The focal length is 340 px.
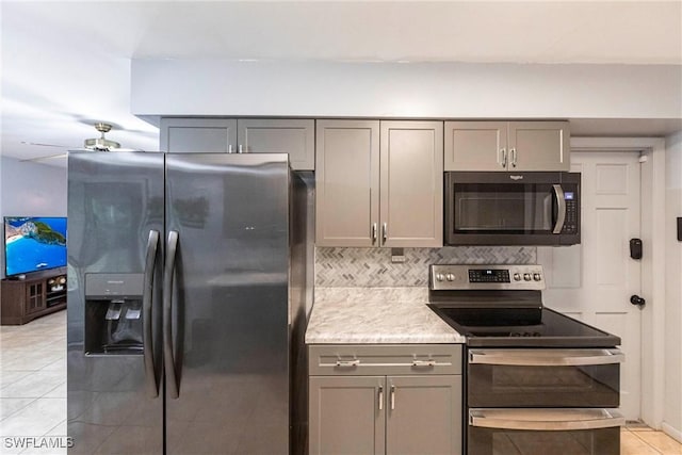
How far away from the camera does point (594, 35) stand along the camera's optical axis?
5.71ft

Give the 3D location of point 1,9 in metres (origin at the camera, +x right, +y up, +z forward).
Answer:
(-1.58, 1.02, 1.60)

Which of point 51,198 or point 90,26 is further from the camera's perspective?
point 51,198

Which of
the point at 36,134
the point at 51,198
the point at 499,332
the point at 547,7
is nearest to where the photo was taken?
the point at 547,7

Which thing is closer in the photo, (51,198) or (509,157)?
(509,157)

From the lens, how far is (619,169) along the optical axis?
248cm

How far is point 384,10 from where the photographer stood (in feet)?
5.11

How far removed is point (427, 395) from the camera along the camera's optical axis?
1.76 m

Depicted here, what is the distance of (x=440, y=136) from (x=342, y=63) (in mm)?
732

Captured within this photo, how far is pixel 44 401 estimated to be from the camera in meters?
2.86

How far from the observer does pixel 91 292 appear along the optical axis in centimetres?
160

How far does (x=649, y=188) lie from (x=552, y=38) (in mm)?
1456

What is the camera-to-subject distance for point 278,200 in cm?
163

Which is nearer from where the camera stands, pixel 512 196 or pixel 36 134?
pixel 512 196

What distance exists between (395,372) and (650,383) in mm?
2084

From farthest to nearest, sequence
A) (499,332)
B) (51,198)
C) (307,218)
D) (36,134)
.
(51,198), (36,134), (307,218), (499,332)

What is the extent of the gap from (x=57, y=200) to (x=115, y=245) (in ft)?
19.5

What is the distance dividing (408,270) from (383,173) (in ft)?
2.51

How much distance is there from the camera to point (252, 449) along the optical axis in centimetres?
165

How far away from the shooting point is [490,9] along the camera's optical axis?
5.02 ft

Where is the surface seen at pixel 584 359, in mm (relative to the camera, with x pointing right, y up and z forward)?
(1206, -654, 1705)

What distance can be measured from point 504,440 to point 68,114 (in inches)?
160

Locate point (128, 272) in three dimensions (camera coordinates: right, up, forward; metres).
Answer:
(-0.99, -0.21, 1.61)
